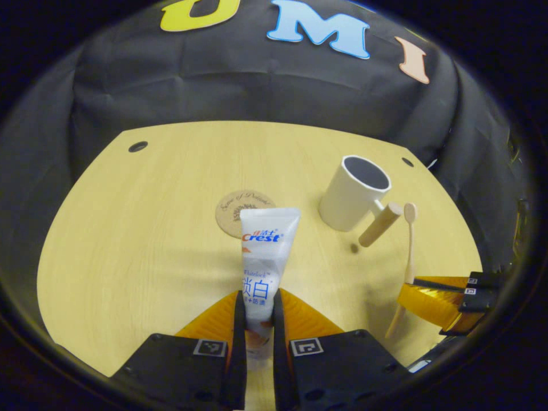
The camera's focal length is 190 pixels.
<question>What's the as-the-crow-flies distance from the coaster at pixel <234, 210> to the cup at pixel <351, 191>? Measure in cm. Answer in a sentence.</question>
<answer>Taking depth into account, the coaster at pixel <234, 210> and the cup at pixel <351, 191> are 17.4 centimetres apart.</answer>
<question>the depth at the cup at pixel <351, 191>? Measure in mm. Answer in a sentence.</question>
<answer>The camera sees the cup at pixel <351, 191> at a depth of 223 millimetres.</answer>
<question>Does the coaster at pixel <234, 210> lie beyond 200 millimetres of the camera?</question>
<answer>yes</answer>
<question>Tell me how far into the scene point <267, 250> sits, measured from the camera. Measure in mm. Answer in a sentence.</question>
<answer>Point <267, 250> appears at a camera distance of 106 millimetres.</answer>
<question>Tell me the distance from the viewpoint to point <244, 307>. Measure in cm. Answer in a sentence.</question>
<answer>The distance from the camera to point <244, 307> is 10.5 centimetres.</answer>
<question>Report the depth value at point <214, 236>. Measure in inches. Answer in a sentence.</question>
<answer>Along the camera's viewing axis, point <214, 236> is 9.5 inches out.</answer>
